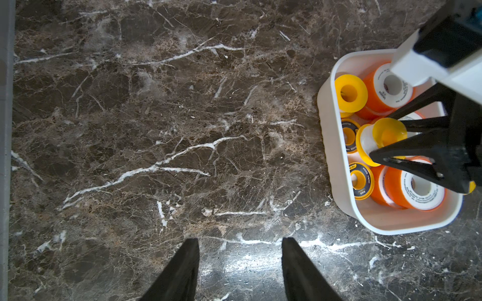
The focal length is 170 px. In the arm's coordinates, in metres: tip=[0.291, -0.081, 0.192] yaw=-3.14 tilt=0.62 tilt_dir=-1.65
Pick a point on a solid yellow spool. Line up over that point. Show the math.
Solid yellow spool: at (350, 88)
Going straight down, the gripper lands at: (232, 201)
Gap right in the image ~ 0.189 m
Gap up in the image ~ 0.170 m
Image right, in the arm's axes = (cos(yaw), sin(yaw)) = (cos(-3.14), sin(-3.14)) = (-1.000, -0.002)
Image up, in the arm's axes = (-sin(yaw), cos(yaw)) = (0.002, -1.000)
Move = gap right * image right + gap up * image up = 0.189 * (-1.000, -0.002) + 0.170 * (0.002, -1.000) = (-0.189, -0.170) m
New position = tip + move = (0.291, -0.081) + (-0.189, -0.170) = (0.102, -0.251) m
Length of the move = sqrt((-0.189)**2 + (-0.170)**2) = 0.254 m
Lined up before the move (within 0.02 m)? 0.254 >= 0.02, so no
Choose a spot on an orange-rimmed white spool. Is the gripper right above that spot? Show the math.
Orange-rimmed white spool: at (390, 92)
Going straight down, the gripper lands at: (232, 201)
Gap right in the image ~ 0.263 m
Gap up in the image ~ 0.169 m
Image right, in the arm's axes = (cos(yaw), sin(yaw)) = (cos(-3.14), sin(-3.14)) = (-1.000, -0.002)
Image up, in the arm's axes = (-sin(yaw), cos(yaw)) = (0.002, -1.000)
Move = gap right * image right + gap up * image up = 0.263 * (-1.000, -0.002) + 0.169 * (0.002, -1.000) = (-0.263, -0.170) m
New position = tip + move = (0.291, -0.081) + (-0.263, -0.170) = (0.028, -0.251) m
Length of the move = sqrt((-0.263)**2 + (-0.170)**2) = 0.313 m
Lined up (within 0.02 m)? 0.313 >= 0.02, so no
